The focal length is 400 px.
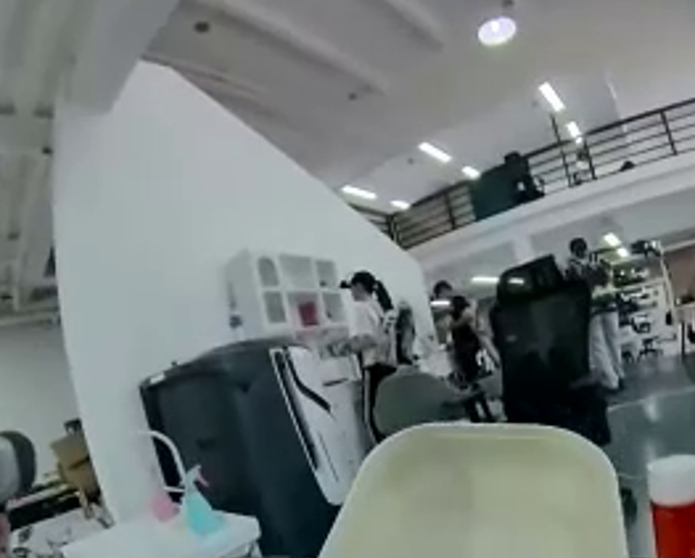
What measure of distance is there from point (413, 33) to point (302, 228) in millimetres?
4334

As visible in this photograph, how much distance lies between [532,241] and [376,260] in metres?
3.015

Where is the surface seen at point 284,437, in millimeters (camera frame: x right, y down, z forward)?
(-286, 646, 1610)

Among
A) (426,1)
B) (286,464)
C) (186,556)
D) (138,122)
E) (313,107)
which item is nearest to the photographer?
(186,556)

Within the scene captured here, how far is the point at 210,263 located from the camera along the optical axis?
301.2 cm

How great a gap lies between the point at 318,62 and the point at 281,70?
59.3 cm

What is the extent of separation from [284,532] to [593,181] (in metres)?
5.904

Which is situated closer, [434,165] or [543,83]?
[543,83]

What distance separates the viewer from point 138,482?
5.164 feet

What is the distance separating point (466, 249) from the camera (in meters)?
6.508

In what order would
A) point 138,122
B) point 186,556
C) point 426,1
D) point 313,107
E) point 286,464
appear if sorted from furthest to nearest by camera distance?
1. point 313,107
2. point 426,1
3. point 138,122
4. point 286,464
5. point 186,556

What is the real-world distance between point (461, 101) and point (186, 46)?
4292 millimetres

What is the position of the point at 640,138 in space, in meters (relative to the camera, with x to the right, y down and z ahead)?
(4.194, -2.350, 4.966)

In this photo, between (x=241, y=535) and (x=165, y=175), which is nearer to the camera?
(x=241, y=535)

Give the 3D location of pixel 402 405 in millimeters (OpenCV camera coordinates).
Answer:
(227, 546, 1661)

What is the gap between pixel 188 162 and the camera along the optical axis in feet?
10.471

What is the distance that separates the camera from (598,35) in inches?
199.20

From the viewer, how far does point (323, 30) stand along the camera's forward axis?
6000 mm

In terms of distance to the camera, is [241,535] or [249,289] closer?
[241,535]

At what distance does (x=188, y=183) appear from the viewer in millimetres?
3126

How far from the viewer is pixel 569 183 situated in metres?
5.668

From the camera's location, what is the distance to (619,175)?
4891 millimetres

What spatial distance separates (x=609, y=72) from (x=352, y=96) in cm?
423.4
